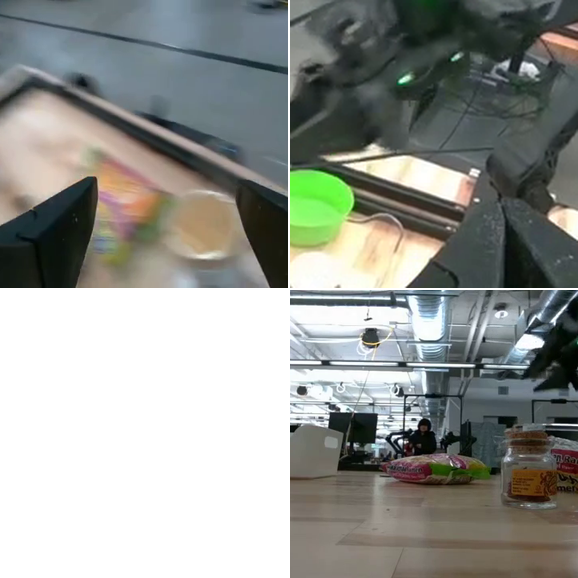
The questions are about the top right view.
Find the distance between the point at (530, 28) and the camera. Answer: 0.498 m
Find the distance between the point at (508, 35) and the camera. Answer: 0.474 m
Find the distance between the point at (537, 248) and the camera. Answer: 0.079 m
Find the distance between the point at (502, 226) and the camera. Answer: 0.090 m
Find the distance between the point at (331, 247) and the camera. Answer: 0.660 m
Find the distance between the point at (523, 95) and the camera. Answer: 3.041 m
